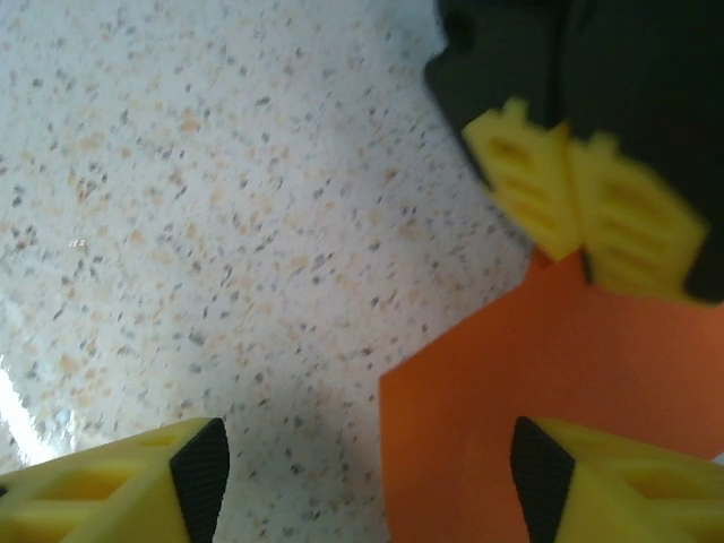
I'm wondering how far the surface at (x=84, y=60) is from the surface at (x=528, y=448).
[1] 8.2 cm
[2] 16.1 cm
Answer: [2]
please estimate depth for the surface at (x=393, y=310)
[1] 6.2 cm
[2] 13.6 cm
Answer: [2]
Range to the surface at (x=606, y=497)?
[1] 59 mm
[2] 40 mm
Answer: [1]
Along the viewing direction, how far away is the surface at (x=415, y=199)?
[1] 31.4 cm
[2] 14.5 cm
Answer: [2]
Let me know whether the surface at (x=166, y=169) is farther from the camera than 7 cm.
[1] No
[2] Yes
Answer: [2]
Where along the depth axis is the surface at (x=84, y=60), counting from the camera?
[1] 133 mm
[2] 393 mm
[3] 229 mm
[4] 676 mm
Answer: [1]
